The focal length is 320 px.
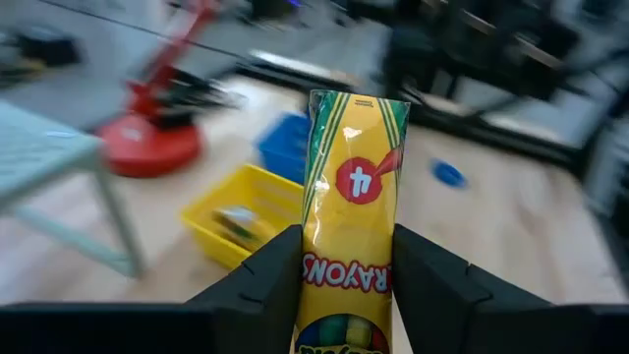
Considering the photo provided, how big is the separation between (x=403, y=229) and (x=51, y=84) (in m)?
3.130

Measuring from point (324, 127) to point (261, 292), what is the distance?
6.1 centimetres

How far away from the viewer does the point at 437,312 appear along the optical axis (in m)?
0.071

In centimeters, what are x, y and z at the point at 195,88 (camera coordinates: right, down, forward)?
(-24.1, -18.1, 62.3)

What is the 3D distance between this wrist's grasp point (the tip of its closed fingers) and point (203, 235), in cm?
23.2

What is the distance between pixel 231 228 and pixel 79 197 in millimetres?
215

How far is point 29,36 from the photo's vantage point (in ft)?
8.092

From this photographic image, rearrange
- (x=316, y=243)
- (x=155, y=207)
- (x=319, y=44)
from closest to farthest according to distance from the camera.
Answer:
1. (x=316, y=243)
2. (x=155, y=207)
3. (x=319, y=44)

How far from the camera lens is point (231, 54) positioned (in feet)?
11.043

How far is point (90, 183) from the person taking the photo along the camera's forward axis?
16.09 inches

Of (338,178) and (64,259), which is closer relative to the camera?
(338,178)

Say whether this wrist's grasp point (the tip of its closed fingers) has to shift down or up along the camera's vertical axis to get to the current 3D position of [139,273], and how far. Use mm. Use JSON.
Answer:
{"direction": "down", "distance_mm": 75}

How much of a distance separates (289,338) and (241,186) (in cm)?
31.9

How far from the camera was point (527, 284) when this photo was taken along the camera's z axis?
0.367m

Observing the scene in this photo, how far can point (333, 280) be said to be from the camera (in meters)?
0.091

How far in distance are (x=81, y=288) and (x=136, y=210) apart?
0.350ft

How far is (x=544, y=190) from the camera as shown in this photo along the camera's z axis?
1.732 feet

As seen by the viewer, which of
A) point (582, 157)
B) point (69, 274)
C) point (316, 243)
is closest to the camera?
point (316, 243)

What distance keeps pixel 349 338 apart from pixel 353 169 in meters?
0.049

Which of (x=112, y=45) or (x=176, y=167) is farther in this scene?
(x=112, y=45)

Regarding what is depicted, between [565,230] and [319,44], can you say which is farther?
[319,44]

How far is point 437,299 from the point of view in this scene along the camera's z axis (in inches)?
2.79

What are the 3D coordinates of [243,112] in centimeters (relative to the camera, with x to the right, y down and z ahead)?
(-14.2, -12.9, 60.8)

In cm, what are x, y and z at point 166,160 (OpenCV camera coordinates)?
(-20.6, -2.6, 43.3)

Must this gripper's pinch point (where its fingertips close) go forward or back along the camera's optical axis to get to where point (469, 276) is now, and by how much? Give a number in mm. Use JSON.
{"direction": "back", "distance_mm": 41}

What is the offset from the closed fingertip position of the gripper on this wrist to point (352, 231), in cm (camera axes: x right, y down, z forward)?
(0.0, -0.4, -1.4)

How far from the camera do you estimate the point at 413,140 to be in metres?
0.605
